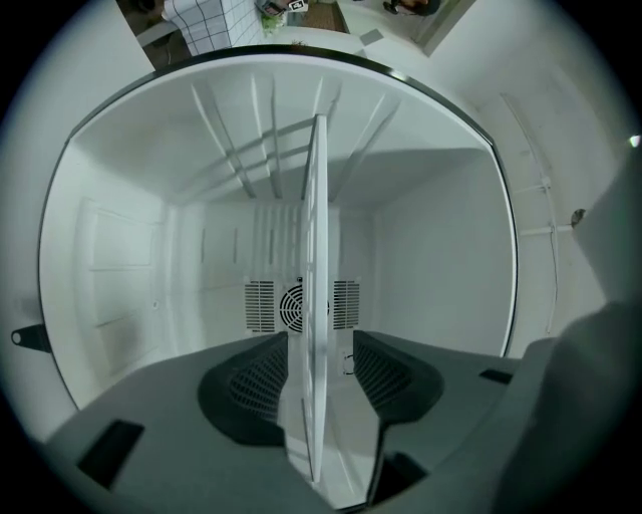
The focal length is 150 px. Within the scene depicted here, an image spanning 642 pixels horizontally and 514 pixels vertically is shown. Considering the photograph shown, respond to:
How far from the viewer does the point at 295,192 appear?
206 millimetres

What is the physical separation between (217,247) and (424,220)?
0.31m

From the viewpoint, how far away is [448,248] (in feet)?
0.45

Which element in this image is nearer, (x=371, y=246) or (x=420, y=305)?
(x=420, y=305)

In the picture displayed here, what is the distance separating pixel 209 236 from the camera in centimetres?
22.2

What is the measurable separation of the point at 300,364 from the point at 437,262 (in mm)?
265

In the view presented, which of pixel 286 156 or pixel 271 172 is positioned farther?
pixel 271 172

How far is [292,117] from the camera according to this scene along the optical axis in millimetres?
87

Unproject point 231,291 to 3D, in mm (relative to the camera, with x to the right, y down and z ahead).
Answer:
(-153, 56, 229)

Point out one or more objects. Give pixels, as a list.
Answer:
- shelf (317,241)

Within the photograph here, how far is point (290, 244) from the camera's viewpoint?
9.64 inches

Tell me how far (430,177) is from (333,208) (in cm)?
15.5

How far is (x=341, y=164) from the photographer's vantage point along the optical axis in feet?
0.47

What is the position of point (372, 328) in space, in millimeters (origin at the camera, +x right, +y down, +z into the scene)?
(99, 138, 272)

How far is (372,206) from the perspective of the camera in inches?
9.53

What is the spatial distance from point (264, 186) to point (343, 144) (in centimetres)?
12.1

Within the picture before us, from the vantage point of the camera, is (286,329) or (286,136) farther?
(286,329)

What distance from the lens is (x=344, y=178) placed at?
6.60 inches
